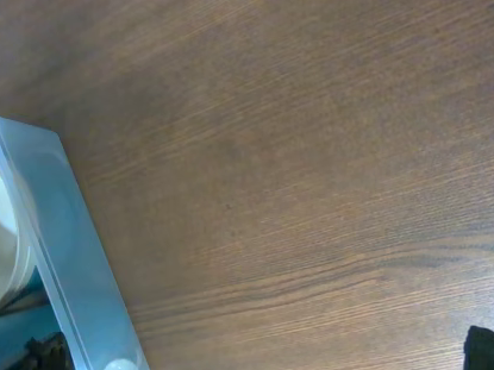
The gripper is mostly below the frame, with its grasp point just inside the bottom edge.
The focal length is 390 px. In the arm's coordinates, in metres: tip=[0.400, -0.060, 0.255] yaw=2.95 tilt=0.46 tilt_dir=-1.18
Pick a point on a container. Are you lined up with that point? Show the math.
Container: pixel (24, 145)
Going straight down, the gripper lands at: (336, 237)
Gap right in the image ≈ -0.282 m
Gap up in the image ≈ 0.085 m
Image right, in the arm's axes = (cos(yaw), sin(yaw)) = (cos(2.95), sin(2.95)) = (-0.982, 0.190)
Image up, in the arm's axes = (-sin(yaw), cos(yaw)) = (-0.190, -0.982)
Move = gap right × image right + gap up × image up = -0.282 × (-0.982, 0.190) + 0.085 × (-0.190, -0.982) = (0.261, -0.137) m
New position = tip + move = (0.400, -0.060) + (0.261, -0.137) = (0.661, -0.197) m
Length of the move = √(0.261² + (-0.137)²) = 0.295 m
Lined up (within 0.02 m)? 0.295 ≥ 0.02, so no
